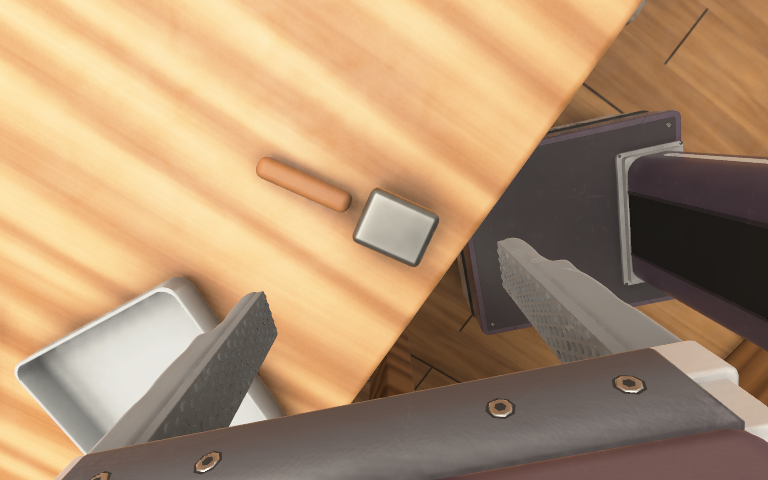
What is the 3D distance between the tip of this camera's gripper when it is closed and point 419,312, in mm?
937

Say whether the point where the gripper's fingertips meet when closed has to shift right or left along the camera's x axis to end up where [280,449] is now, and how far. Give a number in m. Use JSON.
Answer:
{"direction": "left", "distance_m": 0.017}

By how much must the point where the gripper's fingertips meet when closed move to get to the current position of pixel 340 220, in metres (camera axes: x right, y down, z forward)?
(-0.033, -0.038, 0.107)

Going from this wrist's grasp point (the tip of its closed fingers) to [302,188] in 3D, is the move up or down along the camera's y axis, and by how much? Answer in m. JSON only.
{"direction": "up", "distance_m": 0.059}

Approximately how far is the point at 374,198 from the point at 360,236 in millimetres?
27

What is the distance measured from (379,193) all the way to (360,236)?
0.101 feet

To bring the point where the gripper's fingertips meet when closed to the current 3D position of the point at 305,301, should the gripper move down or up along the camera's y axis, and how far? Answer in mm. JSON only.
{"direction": "down", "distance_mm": 26}

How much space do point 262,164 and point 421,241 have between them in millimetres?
120

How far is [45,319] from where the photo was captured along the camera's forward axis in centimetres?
31.3

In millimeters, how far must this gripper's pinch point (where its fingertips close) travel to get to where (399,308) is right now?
130

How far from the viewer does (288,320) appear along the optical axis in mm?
313

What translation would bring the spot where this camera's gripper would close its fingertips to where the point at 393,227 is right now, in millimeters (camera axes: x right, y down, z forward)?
(6, -32, 71)

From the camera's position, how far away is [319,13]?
0.254 metres

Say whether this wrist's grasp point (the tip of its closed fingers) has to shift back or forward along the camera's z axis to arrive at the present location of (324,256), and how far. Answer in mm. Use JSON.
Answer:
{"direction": "forward", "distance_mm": 114}

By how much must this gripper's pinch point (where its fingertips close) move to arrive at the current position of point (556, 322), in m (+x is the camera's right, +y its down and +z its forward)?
(0.053, 0.002, -0.065)

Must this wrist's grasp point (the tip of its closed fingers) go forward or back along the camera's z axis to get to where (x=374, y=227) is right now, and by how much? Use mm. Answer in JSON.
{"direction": "forward", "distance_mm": 71}

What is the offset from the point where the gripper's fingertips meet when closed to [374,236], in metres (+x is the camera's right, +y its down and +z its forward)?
(-0.006, -0.026, 0.072)

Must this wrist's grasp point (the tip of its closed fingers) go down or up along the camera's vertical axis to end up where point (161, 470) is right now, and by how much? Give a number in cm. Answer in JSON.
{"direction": "down", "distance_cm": 1.6}

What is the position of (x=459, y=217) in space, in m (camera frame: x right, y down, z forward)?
(0.057, -0.017, 0.291)

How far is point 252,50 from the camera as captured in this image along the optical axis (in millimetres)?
260
